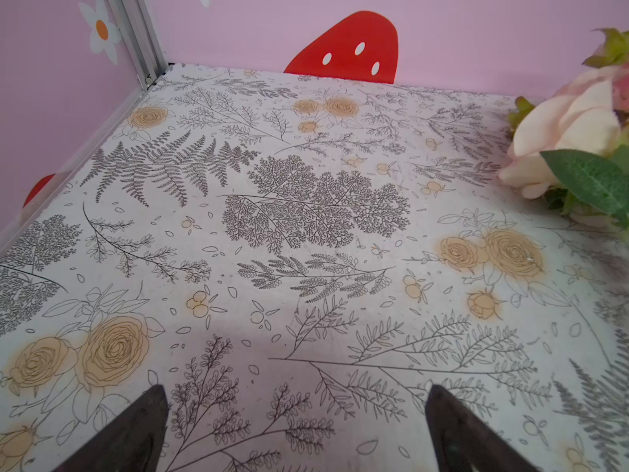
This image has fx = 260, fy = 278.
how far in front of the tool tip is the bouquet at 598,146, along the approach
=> approx. 11.2 cm
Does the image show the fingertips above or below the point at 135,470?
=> above
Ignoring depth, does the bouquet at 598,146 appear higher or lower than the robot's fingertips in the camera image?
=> higher
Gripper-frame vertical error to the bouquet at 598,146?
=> up 6.5 cm
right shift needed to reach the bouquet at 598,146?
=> yes
